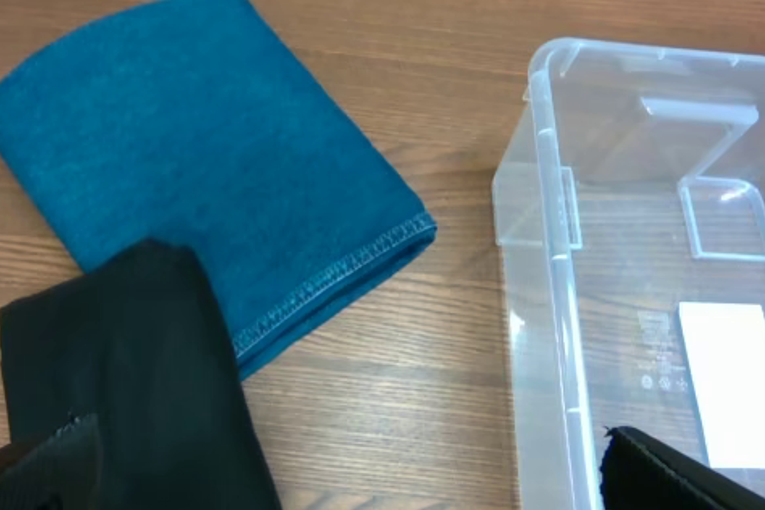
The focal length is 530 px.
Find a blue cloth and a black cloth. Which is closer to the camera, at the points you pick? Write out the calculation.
Blue cloth: pixel (173, 137), depth: about 38.3 cm
Black cloth: pixel (115, 344), depth: about 30.5 cm
Comparison: 30.5 < 38.3
Closer to the camera: black cloth
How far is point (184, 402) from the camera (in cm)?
30.4
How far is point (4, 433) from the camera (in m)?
0.351
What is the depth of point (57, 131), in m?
0.374
